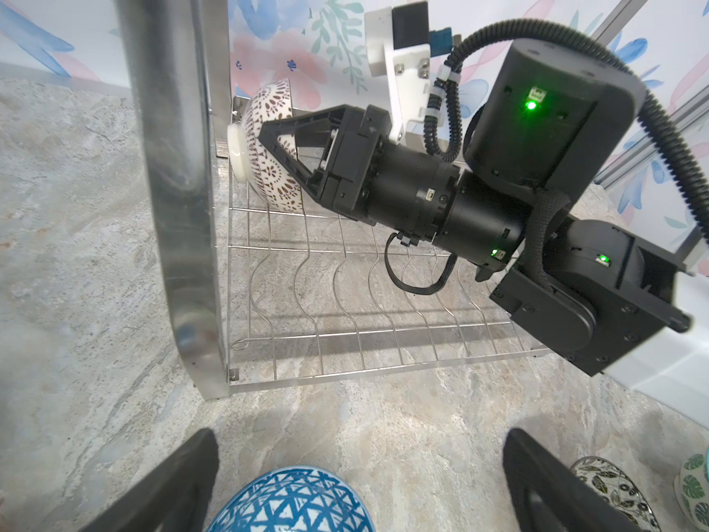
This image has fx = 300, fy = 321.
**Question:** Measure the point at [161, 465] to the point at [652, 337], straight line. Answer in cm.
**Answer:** 22

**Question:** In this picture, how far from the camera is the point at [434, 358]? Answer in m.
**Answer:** 0.33

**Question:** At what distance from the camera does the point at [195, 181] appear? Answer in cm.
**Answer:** 11

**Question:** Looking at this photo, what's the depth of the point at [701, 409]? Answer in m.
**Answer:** 0.16

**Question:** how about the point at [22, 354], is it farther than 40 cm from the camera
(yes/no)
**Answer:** no

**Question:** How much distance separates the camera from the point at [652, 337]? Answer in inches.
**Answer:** 6

